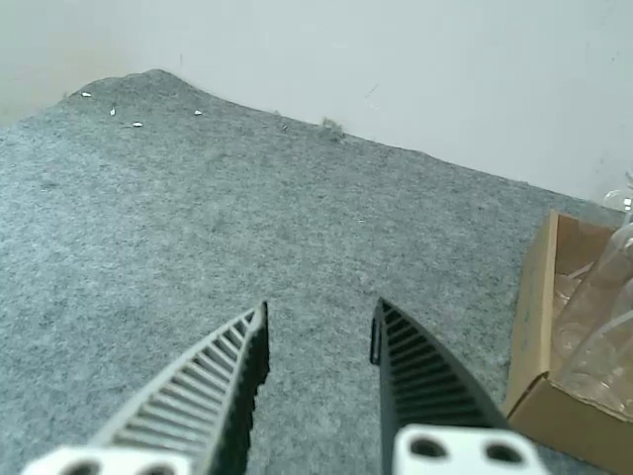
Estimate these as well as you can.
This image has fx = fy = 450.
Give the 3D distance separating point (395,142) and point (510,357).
About 29.3 centimetres.
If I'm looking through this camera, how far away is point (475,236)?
About 39.6 centimetres.
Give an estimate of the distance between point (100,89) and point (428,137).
About 41.3 centimetres.
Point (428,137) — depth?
About 49.3 centimetres.
